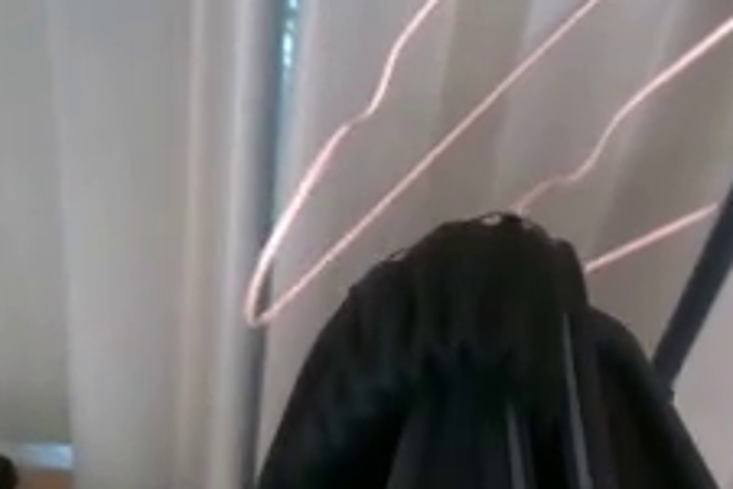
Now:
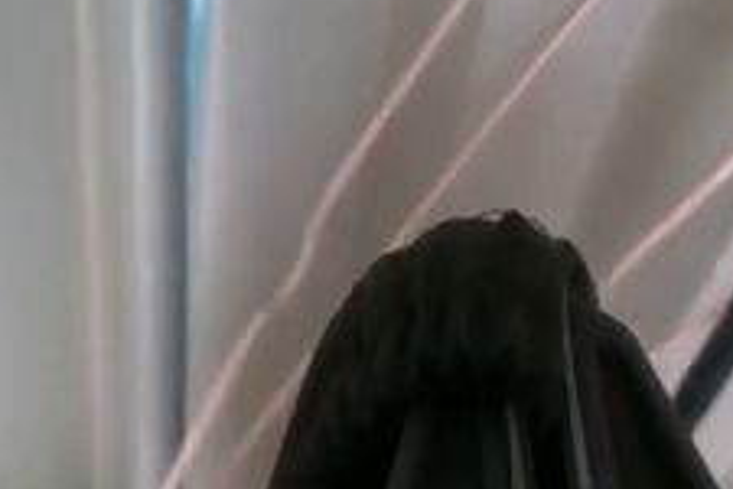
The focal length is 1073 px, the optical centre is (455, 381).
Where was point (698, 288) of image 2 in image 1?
hidden
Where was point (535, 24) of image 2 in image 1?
out of view
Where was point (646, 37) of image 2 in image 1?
[682, 2]
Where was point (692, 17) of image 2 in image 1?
out of view
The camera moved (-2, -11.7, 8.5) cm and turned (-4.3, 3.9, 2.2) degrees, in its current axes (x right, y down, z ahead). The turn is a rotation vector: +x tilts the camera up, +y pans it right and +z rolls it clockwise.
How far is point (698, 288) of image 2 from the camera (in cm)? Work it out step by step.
Same point in image 1: hidden, so can't triangulate
Depth by eye ≈ 72.0 cm
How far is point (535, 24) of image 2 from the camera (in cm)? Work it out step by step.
Same point in image 1: out of view, so can't triangulate
Depth by eye ≈ 62.0 cm
